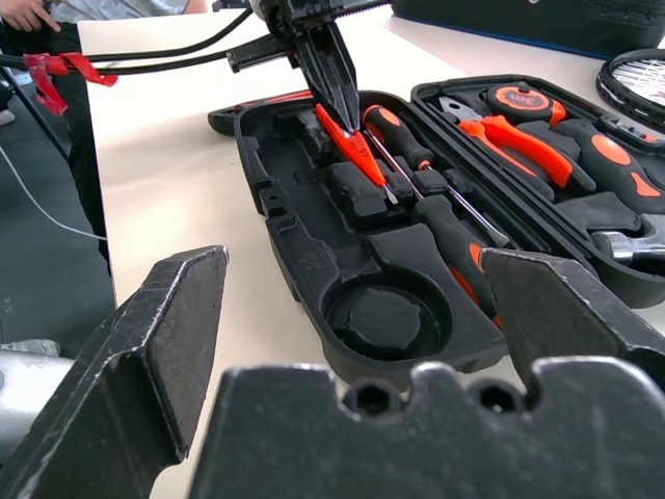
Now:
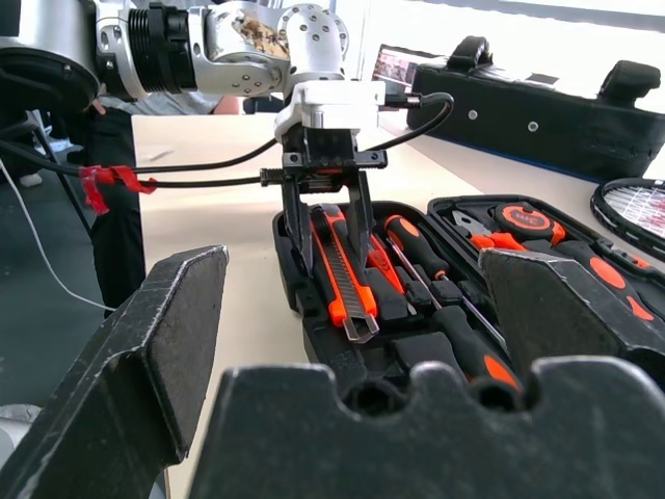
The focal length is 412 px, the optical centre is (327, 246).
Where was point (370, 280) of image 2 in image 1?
[344, 174]
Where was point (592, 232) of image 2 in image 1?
[596, 108]
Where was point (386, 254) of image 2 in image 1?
[362, 146]
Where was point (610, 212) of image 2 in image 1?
[618, 88]
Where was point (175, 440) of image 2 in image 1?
on the gripper
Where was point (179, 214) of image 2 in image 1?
[135, 124]
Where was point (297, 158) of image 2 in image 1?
moved
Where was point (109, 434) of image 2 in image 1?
on the gripper
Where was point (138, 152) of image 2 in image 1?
hidden
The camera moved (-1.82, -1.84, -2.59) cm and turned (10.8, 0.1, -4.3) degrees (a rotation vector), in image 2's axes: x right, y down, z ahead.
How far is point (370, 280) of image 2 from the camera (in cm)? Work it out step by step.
Match in image 1: (344, 174)
Lens distortion: small
Corrected for the turn = (344, 174) rotated by (-10.8, -0.1, 4.3) degrees = (345, 254)
Shift in y = 254 − 280 = -26 px
Pixels from centre = 254 − 246 = 8 px
Depth = (focal length × move down − pixels from centre × move ahead) / shift = (412 × (-1.84) − 8 × (-2.59)) / (-26) = (-758.08 − (-20.72)) / (-26) = -737.36 / (-26) = 28.4 cm
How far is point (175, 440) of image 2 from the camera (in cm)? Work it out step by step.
Match in image 1: it moves with the camera, so can't triangulate
Depth by eye ≈ 6.7 cm
